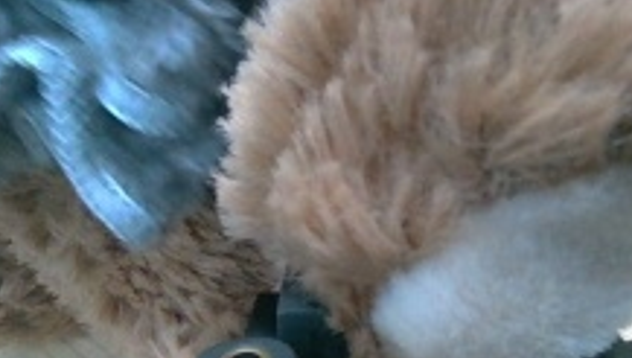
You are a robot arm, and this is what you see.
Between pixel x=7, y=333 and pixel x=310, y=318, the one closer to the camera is pixel x=310, y=318.
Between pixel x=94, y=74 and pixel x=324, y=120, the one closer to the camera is pixel x=324, y=120.
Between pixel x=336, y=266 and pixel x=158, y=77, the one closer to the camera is pixel x=336, y=266.
